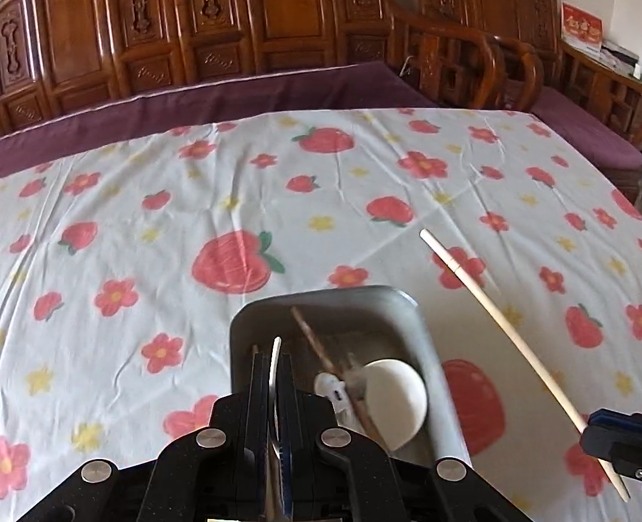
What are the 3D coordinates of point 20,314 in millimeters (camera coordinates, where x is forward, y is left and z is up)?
(270, 293, -52)

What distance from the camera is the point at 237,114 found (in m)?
0.814

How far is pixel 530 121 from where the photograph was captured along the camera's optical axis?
24.43 inches

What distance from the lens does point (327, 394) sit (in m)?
0.213

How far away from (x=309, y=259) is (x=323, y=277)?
1.02 inches

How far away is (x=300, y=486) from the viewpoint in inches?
2.70

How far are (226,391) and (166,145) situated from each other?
1.284 feet

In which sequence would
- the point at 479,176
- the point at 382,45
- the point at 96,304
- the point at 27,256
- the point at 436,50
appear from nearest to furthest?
the point at 96,304
the point at 27,256
the point at 479,176
the point at 436,50
the point at 382,45

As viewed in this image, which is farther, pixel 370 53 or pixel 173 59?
pixel 370 53

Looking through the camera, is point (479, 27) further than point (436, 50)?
Yes

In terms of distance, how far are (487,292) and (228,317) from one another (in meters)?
0.230

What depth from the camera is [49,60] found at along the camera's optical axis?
82.4cm

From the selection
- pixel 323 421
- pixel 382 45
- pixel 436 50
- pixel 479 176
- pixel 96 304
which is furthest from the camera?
pixel 382 45

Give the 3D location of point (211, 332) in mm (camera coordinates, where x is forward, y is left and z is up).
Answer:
(276, 85, -56)

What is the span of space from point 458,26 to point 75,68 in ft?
3.685

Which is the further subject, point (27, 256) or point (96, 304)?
point (27, 256)

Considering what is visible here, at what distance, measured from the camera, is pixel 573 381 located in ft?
0.819

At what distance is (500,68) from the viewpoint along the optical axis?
630mm

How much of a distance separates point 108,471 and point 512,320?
31.8cm

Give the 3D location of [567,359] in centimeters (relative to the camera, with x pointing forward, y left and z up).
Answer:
(26.5, -22.1, -8.2)

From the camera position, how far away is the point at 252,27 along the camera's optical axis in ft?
3.153

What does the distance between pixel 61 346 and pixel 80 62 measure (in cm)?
108.4

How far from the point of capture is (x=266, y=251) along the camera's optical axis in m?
0.340
